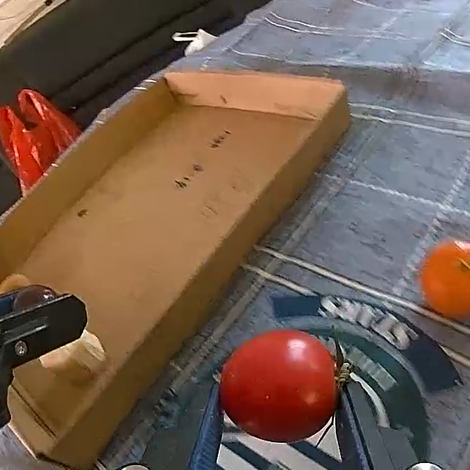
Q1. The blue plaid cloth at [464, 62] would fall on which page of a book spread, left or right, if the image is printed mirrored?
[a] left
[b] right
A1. a

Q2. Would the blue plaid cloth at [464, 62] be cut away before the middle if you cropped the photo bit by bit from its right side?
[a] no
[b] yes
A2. b

